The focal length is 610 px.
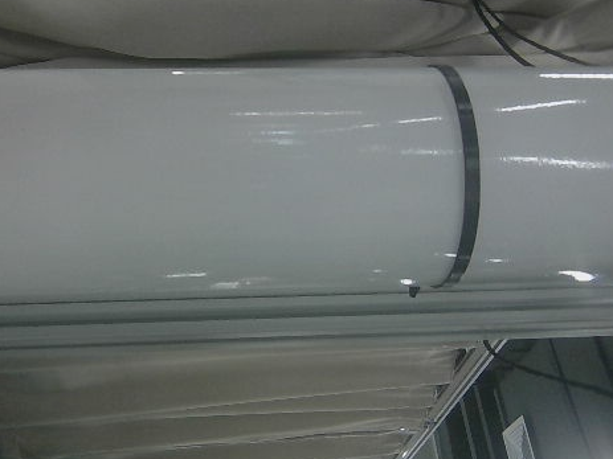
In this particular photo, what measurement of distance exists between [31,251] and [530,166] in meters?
0.23

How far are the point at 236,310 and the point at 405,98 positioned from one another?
0.21 meters

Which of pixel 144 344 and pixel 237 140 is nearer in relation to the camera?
pixel 237 140

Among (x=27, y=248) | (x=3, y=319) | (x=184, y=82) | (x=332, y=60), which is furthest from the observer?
(x=332, y=60)

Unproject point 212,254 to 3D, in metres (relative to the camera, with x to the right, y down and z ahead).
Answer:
(-0.045, 0.012, 0.288)

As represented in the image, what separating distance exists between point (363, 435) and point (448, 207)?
1.75 meters

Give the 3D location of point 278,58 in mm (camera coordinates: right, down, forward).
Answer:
(-31, -188, 668)

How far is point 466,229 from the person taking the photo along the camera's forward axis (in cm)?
29.4

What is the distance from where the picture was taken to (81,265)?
28.3cm

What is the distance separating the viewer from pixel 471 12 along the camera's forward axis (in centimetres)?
72.4

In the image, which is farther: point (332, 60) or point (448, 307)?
point (332, 60)

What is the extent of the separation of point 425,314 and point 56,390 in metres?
1.18

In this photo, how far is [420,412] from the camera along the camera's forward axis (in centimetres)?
169.4

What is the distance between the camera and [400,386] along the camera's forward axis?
1546 mm

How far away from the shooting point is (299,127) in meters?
0.28

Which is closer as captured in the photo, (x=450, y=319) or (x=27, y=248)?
(x=27, y=248)

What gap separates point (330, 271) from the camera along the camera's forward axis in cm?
30.6

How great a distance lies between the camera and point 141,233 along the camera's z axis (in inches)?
10.88

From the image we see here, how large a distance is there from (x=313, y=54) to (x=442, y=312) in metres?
0.35

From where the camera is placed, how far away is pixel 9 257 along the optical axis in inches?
10.82

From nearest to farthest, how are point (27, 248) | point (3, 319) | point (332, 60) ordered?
point (27, 248) → point (3, 319) → point (332, 60)

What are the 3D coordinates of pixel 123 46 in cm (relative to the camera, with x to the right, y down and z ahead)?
(-18.3, -18.3, 60.0)

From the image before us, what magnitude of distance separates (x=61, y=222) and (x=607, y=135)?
25.9 cm
